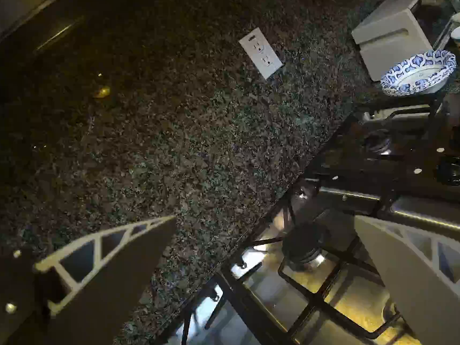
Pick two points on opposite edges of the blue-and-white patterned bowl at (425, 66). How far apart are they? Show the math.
Physical span ~ 17.7 cm
Edges: (381, 77), (455, 69)
Span in the image = sqrt((455 - 381)**2 + (77 - 69)**2) = 74 px
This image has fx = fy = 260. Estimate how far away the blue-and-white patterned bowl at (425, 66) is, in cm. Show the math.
Depth = focal length * physical span / span in the image = 260 * 17.7 / 74 = 62.2 cm
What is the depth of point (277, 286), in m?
0.423
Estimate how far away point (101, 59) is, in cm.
45.7
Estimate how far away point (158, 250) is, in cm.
9.2
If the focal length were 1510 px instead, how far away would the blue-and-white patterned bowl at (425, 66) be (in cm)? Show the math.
Depth = focal length * physical span / span in the image = 1510 * 17.7 / 74 = 361.2 cm
